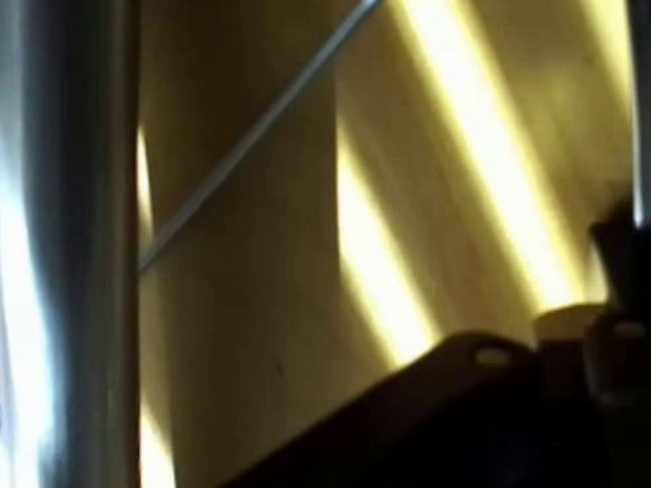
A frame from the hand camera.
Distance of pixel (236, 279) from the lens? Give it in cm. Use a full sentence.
From the viewpoint of this photo, pixel (236, 279) is 18.1 cm away.
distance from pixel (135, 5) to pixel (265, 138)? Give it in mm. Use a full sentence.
The distance of pixel (135, 5) from pixel (265, 138) is about 32 mm.
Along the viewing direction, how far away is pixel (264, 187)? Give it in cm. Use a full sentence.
The distance between the lens and pixel (264, 187) is 17.4 cm.
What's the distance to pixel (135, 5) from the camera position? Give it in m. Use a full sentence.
The camera sees pixel (135, 5) at a depth of 0.152 m.
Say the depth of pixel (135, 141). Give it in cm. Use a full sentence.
The distance between the lens and pixel (135, 141) is 15.8 cm.
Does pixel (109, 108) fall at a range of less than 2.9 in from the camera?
no
